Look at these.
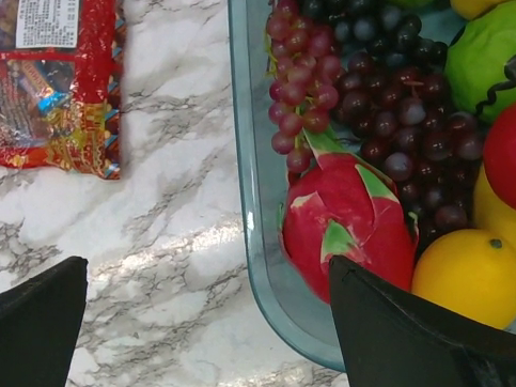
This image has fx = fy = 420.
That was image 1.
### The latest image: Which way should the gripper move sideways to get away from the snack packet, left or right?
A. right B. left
A

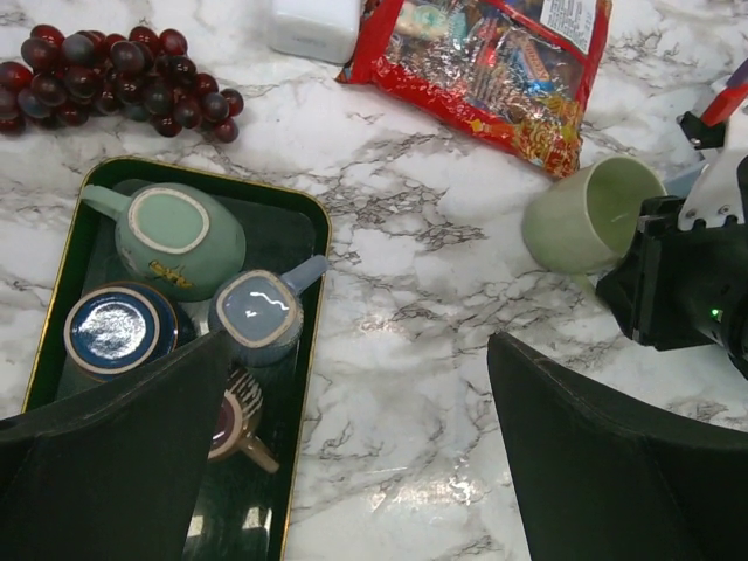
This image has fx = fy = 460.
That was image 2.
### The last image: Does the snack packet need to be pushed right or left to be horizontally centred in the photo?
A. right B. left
B

